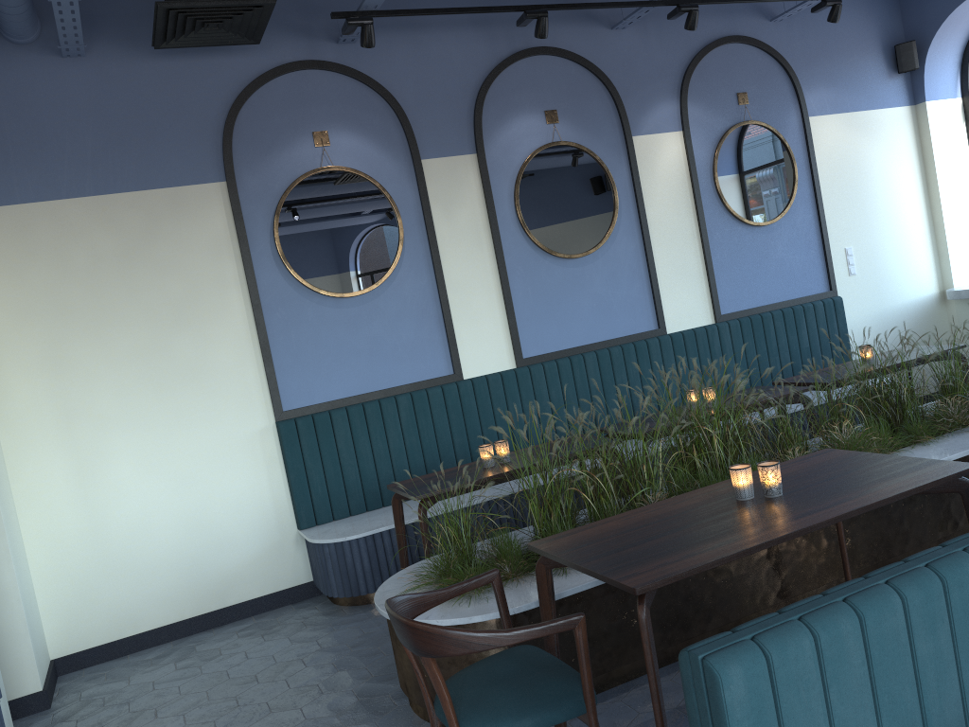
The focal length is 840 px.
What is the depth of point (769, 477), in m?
2.968
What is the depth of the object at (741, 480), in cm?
303.9
